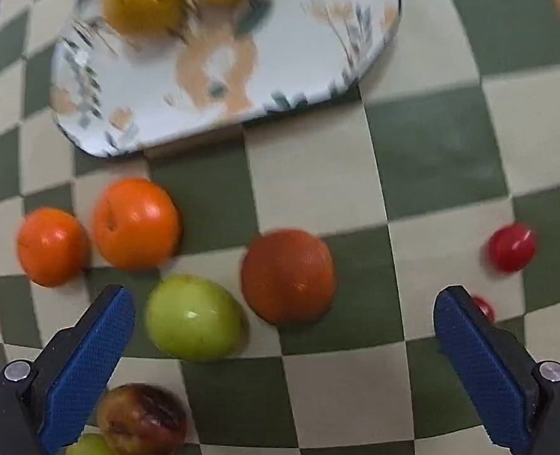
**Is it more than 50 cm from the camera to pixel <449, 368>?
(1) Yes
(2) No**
2

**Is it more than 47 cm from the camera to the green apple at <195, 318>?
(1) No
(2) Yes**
1

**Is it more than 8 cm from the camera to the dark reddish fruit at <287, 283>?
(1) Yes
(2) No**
1

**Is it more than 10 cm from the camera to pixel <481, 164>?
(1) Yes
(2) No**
1

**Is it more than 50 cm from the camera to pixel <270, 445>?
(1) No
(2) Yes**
1

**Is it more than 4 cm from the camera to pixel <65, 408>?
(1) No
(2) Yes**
2

